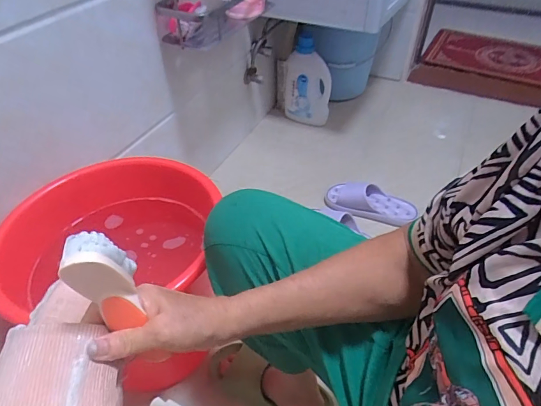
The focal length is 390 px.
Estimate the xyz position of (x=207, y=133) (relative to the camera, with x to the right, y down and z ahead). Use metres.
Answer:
(-0.193, -0.213, 1.172)

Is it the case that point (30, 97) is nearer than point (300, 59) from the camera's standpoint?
Yes

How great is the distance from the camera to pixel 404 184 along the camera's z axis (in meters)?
1.337

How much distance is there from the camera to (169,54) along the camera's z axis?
2.917 feet

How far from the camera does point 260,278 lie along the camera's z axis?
44.1 cm

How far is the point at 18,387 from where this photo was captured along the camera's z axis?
0.899 feet

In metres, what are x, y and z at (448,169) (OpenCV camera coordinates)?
(0.643, -0.121, 1.395)

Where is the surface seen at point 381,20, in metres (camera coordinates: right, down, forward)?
(0.305, -0.502, 1.062)

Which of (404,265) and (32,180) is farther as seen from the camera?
(32,180)

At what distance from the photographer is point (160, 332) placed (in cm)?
30.4

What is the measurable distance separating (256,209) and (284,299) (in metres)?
0.136

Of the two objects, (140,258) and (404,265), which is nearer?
(404,265)

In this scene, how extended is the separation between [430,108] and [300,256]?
1.361 m

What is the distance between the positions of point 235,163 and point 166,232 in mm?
564

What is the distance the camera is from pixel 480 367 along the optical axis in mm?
230

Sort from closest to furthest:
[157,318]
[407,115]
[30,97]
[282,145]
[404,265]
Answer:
[157,318], [404,265], [30,97], [282,145], [407,115]

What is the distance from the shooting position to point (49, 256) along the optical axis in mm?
657

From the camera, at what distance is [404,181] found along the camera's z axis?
134.4 cm

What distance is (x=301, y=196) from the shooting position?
127.0 cm

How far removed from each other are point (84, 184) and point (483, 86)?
166.4 cm

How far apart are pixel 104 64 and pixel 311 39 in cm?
75.3

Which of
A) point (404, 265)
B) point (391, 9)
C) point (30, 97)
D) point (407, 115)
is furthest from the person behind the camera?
point (407, 115)

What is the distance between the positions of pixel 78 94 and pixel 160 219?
0.930ft
